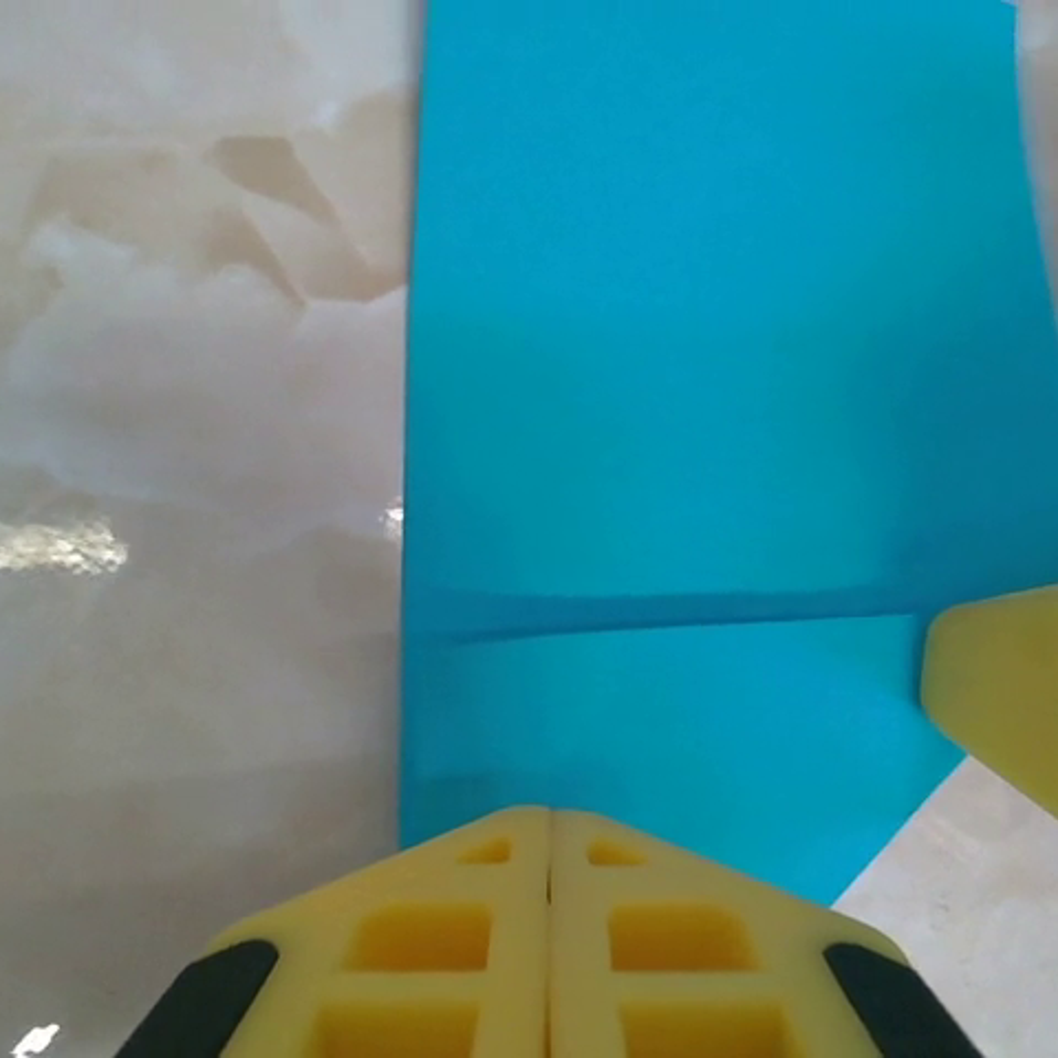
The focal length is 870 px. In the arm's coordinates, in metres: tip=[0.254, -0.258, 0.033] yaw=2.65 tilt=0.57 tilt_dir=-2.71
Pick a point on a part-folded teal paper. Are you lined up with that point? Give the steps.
Part-folded teal paper: at (743, 413)
Going straight down, the gripper lands at: (496, 798)
Offset right in the image ≈ 0.036 m
Offset up in the image ≈ 0.051 m
Image right, in the arm's axes = (cos(yaw), sin(yaw)) = (cos(2.65), sin(2.65)) = (-0.882, 0.472)
Image up, in the arm's axes = (-sin(yaw), cos(yaw)) = (-0.472, -0.882)
Move = offset right * image right + offset up * image up = 0.036 * (-0.882, 0.472) + 0.051 * (-0.472, -0.882) = (-0.056, -0.028) m
New position = tip + move = (0.254, -0.258) + (-0.056, -0.028) = (0.198, -0.286) m
Distance to move = sqrt((-0.056)^2 + (-0.028)^2) = 0.063 m
Lined up (within 0.02 m)? 0.063 >= 0.02, so no
